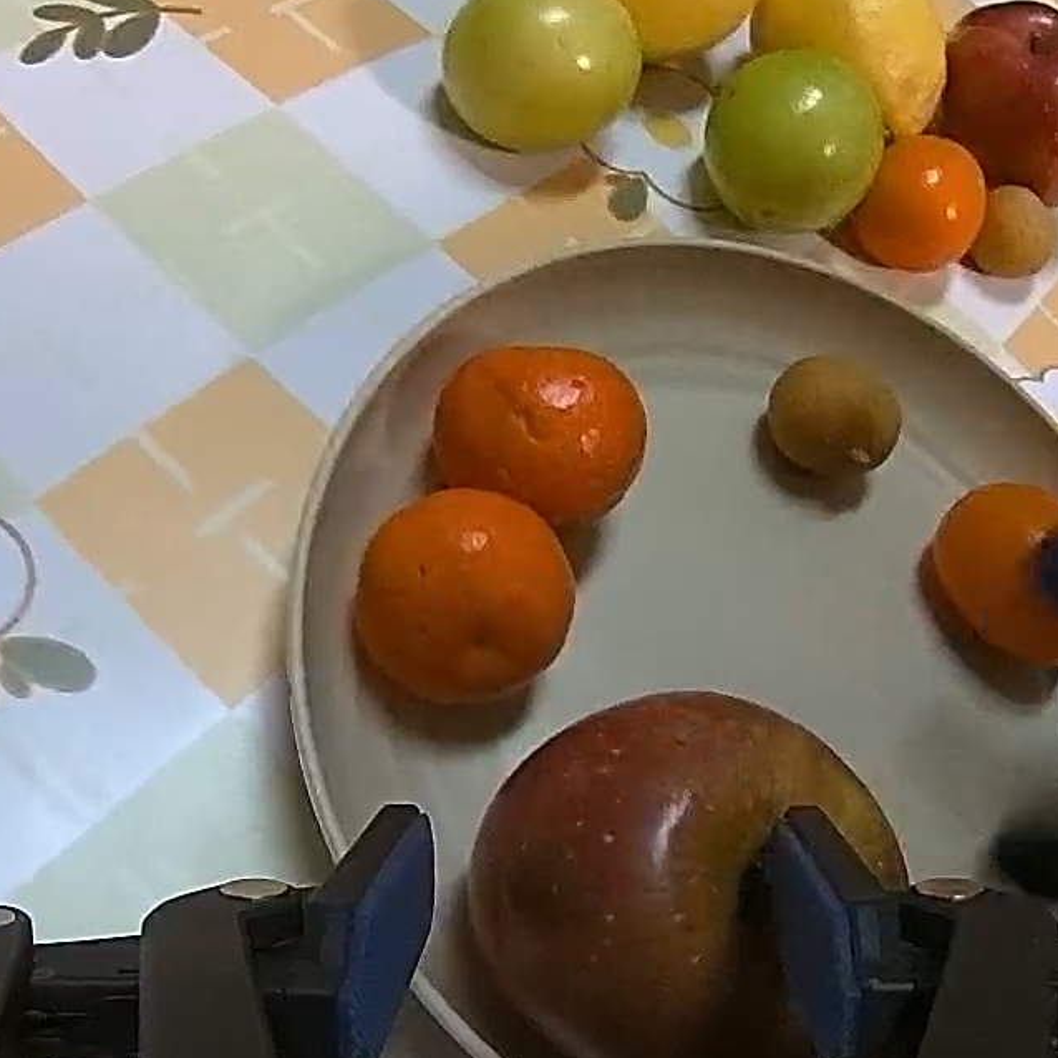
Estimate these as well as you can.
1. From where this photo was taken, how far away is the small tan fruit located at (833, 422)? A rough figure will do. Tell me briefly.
Depth: 259 millimeters.
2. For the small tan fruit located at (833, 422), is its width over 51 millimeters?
no
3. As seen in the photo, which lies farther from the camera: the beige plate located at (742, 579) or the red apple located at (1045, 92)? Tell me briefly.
The red apple, by depth.
